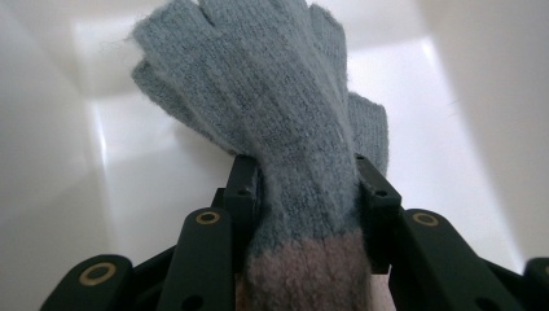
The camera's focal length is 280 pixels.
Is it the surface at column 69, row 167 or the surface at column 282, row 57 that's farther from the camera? the surface at column 69, row 167
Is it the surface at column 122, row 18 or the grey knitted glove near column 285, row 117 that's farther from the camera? the surface at column 122, row 18
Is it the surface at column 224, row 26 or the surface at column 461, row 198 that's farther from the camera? the surface at column 461, row 198
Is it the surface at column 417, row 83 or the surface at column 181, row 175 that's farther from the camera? the surface at column 417, row 83
